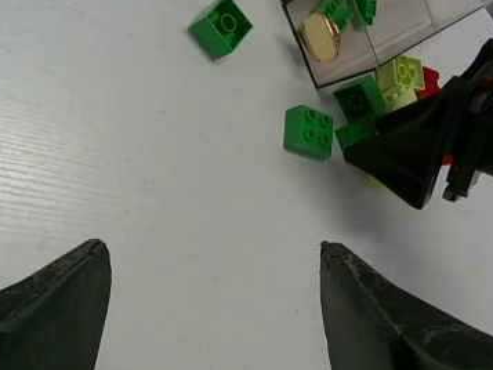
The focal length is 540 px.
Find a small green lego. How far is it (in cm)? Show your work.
Pixel: (308, 126)
Opposite edges: (307, 155), (310, 107)
Apparent size = sqrt((310 - 307)^2 + (155 - 107)^2) = 48 px
Physical size ≈ 3.9 cm
Depth = focal length * physical size / apparent size = 540 * 3.9 / 48 = 43.9 cm
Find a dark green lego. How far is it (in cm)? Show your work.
Pixel: (361, 101)
Opposite edges: (342, 109), (381, 90)
Apparent size = sqrt((381 - 342)^2 + (109 - 90)^2) = 43 px
Physical size ≈ 3.7 cm
Depth = focal length * physical size / apparent size = 540 * 3.7 / 43 = 46.5 cm
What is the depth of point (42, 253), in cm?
31.1
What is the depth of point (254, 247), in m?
0.407
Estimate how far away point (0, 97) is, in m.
0.308
